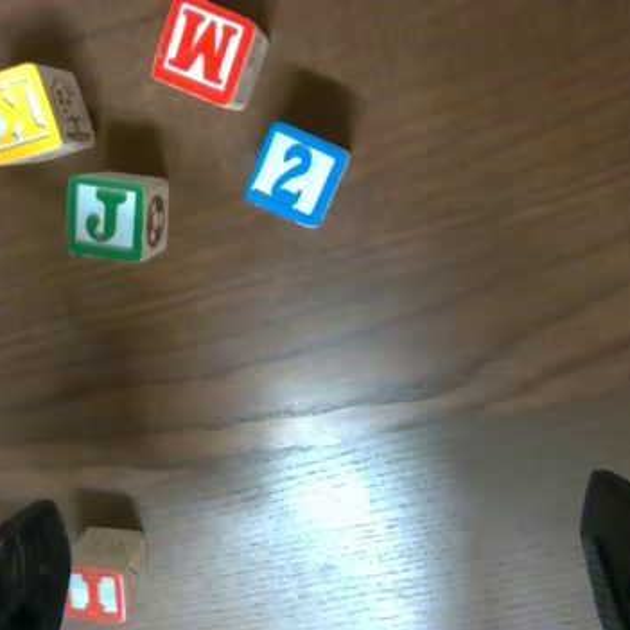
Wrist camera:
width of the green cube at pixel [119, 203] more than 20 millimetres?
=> yes
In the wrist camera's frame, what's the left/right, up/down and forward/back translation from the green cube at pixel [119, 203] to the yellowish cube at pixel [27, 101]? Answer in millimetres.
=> left 31 millimetres, up 36 millimetres, back 8 millimetres
